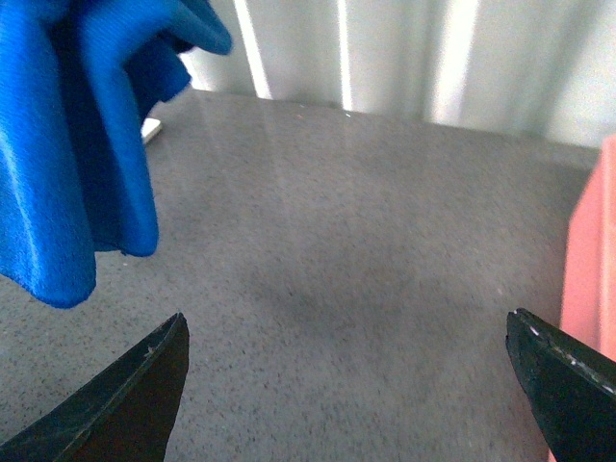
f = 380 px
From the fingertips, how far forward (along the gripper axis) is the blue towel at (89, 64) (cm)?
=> 6.7 centimeters
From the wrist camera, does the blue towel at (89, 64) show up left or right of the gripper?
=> left
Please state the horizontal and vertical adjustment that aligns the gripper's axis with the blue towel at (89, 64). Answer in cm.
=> left 8.4 centimeters; up 5.5 centimeters
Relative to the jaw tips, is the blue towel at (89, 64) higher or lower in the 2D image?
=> higher
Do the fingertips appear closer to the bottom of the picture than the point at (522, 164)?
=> yes
